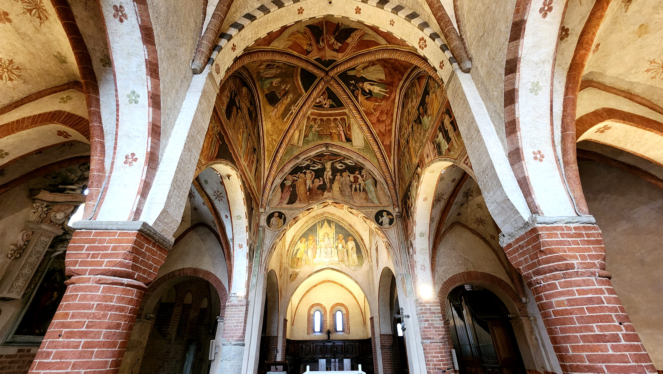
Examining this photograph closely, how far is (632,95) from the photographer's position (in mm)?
4395

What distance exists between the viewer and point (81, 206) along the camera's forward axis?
6.34 meters

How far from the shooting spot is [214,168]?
6.92 metres

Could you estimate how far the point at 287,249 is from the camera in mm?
14016

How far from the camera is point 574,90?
11.2 ft

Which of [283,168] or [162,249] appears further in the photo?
[283,168]

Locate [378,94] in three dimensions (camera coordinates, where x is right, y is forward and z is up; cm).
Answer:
(136, 872, 268)

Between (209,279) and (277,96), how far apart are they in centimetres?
596

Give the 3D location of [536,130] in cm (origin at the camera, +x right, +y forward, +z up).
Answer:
(226, 330, 63)

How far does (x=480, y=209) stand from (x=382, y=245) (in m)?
4.05

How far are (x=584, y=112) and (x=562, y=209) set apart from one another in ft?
9.44

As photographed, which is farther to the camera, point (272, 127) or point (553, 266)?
point (272, 127)

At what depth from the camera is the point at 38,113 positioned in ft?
14.3

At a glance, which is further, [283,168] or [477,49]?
[283,168]

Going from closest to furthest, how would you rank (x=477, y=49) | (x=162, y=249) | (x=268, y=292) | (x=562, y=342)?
(x=562, y=342), (x=162, y=249), (x=477, y=49), (x=268, y=292)

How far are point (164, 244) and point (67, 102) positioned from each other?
3.23m

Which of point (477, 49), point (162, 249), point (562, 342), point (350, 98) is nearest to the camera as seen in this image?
point (562, 342)

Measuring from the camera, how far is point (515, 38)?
3.32m

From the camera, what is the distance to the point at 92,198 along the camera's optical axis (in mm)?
3035

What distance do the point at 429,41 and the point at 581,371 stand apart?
4522 millimetres

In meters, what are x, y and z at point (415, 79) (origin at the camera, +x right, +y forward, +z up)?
(2.09, 7.41, 2.66)

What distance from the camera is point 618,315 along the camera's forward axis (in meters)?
2.49

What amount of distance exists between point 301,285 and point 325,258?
345cm
